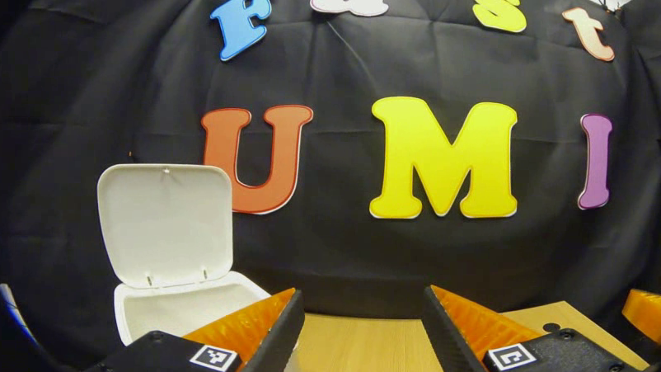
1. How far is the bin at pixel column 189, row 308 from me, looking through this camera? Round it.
The camera is 32cm from the bin at pixel column 189, row 308.
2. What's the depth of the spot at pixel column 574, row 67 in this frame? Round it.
The camera is 43cm from the spot at pixel column 574, row 67.
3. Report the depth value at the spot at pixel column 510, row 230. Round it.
Around 50cm.
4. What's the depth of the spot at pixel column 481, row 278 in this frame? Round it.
Estimated at 52cm.
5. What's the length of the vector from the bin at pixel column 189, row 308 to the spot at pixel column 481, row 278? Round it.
Roughly 61cm.
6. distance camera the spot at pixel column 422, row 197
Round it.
Its depth is about 54cm.
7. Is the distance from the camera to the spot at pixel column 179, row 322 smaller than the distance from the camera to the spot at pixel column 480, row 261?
yep
